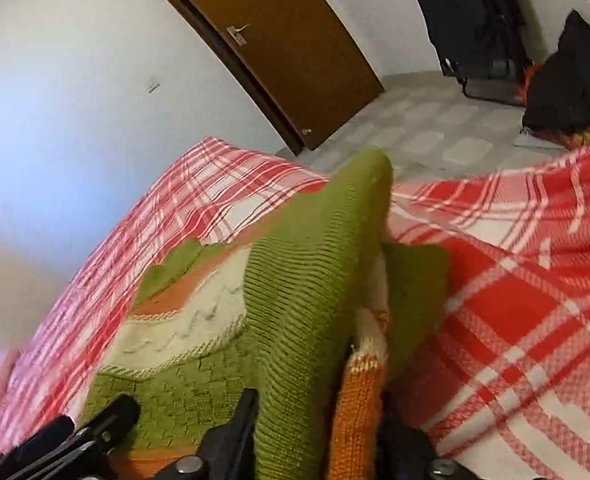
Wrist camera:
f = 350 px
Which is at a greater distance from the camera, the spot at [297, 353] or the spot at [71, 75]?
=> The spot at [71, 75].
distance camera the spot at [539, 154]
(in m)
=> 1.01 m.
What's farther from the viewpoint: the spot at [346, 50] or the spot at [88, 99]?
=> The spot at [346, 50].
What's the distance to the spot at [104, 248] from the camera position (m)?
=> 1.10 m.
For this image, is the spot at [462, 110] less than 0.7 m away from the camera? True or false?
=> False.
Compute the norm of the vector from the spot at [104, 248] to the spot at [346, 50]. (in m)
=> 2.03 m.
